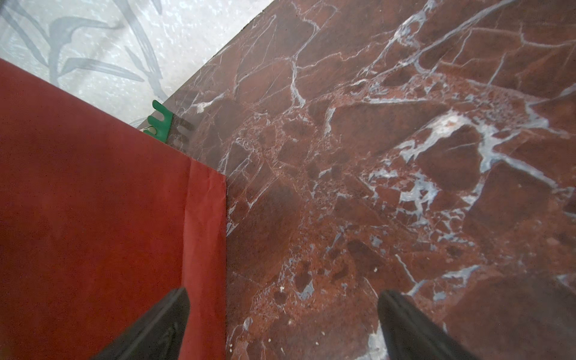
The horizontal and vertical correction to target the red bag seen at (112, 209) is 123 millimetres left and 6 millimetres up.
